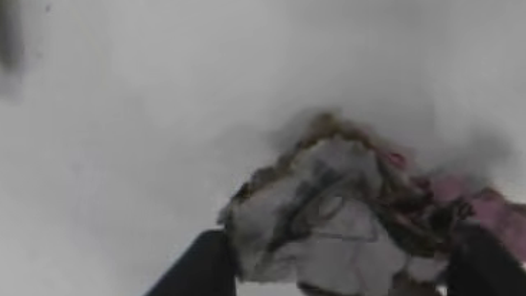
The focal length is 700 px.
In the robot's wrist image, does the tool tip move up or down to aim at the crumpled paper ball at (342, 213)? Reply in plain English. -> Head up to aim at the crumpled paper ball at (342, 213).
